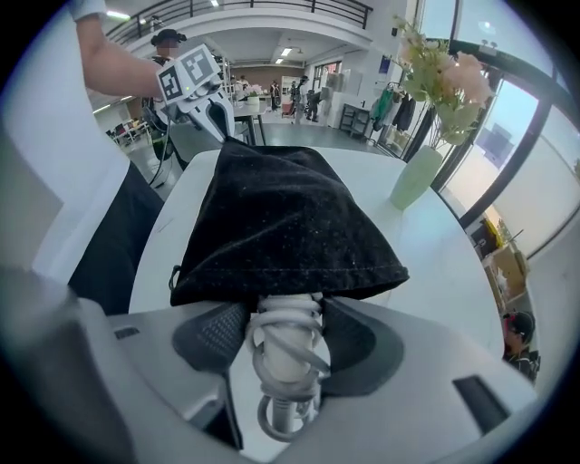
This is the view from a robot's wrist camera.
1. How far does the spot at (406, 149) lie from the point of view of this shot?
Close to 1.96m.
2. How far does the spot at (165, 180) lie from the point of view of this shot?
Close to 1.53m.
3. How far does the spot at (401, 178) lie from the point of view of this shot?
Close to 0.20m.
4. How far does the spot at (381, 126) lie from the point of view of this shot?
Close to 2.11m.
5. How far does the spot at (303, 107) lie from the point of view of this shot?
Close to 3.22m.
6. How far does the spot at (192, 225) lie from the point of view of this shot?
Close to 0.18m.
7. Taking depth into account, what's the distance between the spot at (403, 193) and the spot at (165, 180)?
About 2.45m.
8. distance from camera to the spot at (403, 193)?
Somewhere near 0.21m.
